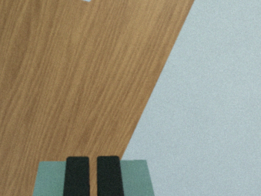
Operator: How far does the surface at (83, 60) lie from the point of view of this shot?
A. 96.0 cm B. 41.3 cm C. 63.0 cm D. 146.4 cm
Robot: B.
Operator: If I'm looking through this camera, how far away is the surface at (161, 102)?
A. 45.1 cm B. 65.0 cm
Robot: A.
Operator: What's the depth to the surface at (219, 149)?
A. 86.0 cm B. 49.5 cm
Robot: B.
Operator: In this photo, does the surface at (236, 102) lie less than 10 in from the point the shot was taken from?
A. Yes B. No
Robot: B.
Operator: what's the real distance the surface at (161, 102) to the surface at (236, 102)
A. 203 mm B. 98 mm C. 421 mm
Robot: B.
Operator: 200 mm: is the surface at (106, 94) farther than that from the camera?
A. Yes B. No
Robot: A.
